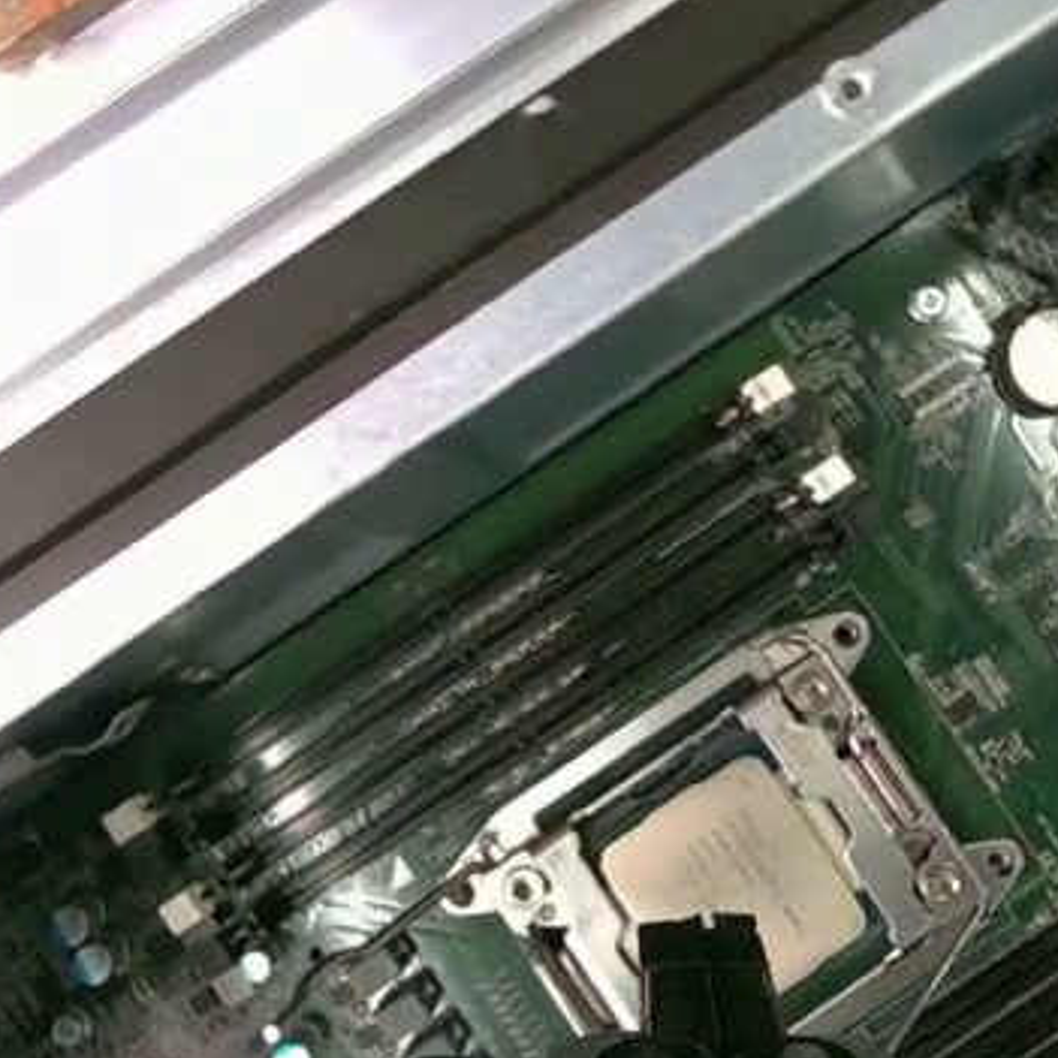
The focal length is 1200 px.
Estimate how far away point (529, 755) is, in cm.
24.1
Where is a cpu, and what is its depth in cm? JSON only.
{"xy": [727, 878], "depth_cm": 23.4}
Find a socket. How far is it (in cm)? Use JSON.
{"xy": [836, 770], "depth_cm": 23.5}
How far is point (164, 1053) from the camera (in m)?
0.241
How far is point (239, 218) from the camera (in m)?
0.271
